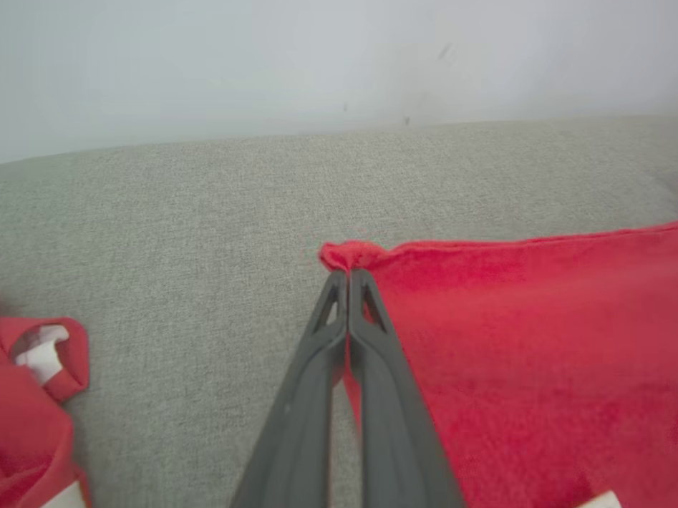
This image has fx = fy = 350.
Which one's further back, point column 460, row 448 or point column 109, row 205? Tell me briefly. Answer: The more distant is point column 109, row 205.
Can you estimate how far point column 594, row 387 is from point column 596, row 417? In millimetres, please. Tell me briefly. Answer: That's roughly 13 millimetres.
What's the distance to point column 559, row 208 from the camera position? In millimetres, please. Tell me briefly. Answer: About 214 millimetres from the camera.
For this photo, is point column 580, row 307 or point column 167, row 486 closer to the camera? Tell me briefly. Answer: Point column 167, row 486 is nearer.
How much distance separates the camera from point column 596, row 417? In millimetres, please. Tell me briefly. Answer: Estimated at 137 millimetres.
